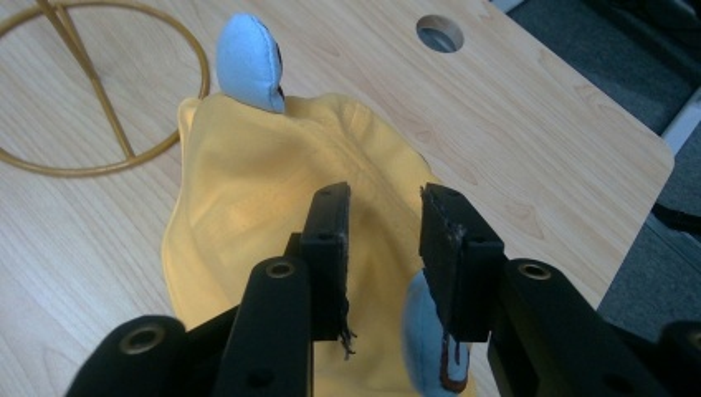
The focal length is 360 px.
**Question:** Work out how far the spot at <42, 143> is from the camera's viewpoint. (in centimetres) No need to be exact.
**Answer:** 24 centimetres.

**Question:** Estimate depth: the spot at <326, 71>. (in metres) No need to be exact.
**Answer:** 0.31 metres.

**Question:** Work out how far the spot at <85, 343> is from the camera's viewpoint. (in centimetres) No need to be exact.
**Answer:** 20 centimetres.

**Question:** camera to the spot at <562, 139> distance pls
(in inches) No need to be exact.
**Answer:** 13 inches.

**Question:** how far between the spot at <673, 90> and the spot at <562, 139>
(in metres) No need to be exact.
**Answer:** 1.46 metres.

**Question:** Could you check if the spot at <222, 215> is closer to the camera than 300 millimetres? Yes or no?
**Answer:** Yes.

